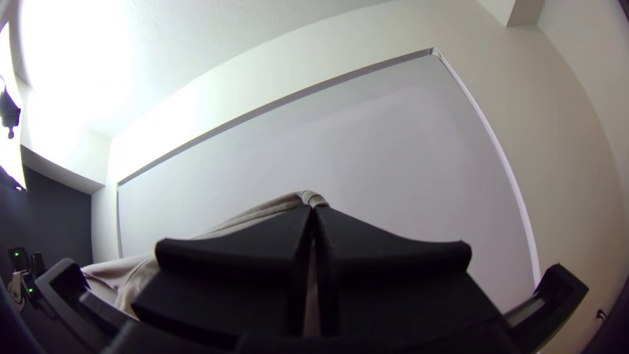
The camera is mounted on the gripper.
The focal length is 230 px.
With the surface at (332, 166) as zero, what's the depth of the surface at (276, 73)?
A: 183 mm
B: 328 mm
A
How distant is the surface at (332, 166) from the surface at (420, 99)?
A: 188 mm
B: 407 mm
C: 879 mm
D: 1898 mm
B
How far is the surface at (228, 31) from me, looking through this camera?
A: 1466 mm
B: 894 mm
B
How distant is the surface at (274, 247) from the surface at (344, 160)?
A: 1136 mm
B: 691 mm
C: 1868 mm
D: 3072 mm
B
